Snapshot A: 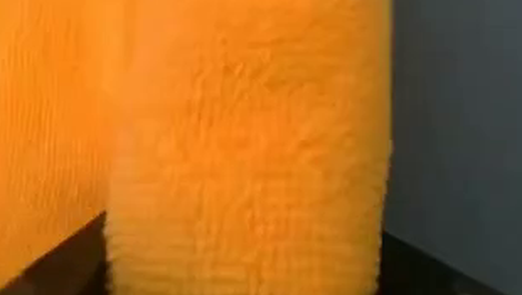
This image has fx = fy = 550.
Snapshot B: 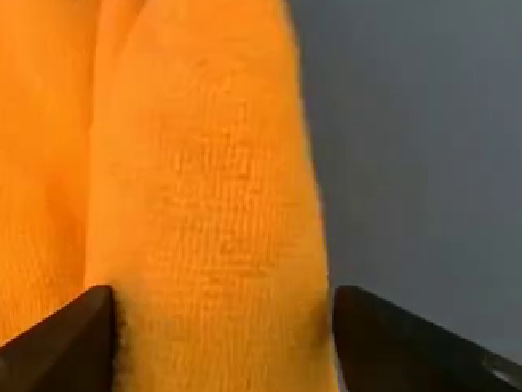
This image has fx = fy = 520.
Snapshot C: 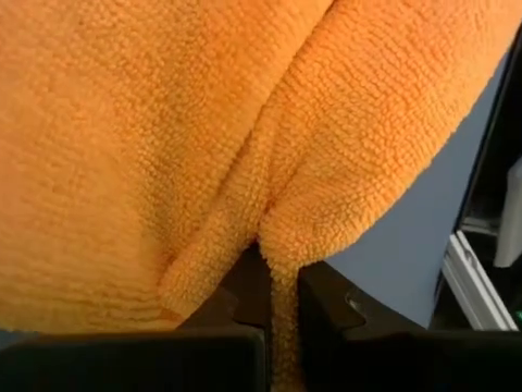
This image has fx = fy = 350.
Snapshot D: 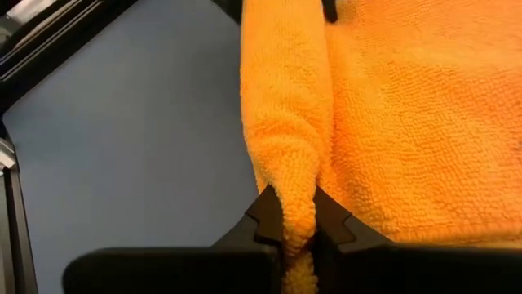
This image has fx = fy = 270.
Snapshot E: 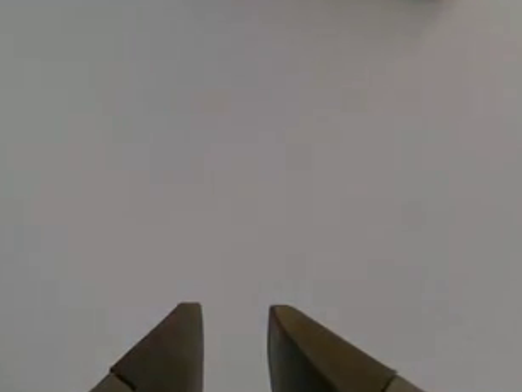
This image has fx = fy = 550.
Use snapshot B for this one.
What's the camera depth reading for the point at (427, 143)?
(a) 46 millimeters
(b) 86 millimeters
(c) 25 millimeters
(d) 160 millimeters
d

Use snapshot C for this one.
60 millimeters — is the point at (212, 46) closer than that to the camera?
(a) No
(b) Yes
a

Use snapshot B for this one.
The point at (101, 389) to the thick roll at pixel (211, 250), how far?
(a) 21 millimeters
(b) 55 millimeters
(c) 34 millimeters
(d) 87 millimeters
c

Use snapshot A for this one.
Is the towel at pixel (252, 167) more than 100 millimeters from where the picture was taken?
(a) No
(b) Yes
a

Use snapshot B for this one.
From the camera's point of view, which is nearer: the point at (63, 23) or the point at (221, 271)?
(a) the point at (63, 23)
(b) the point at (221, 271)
b

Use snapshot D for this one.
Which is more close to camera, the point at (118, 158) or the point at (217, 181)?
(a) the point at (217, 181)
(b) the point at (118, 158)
a

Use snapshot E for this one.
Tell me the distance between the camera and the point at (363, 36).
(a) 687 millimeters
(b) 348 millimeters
b

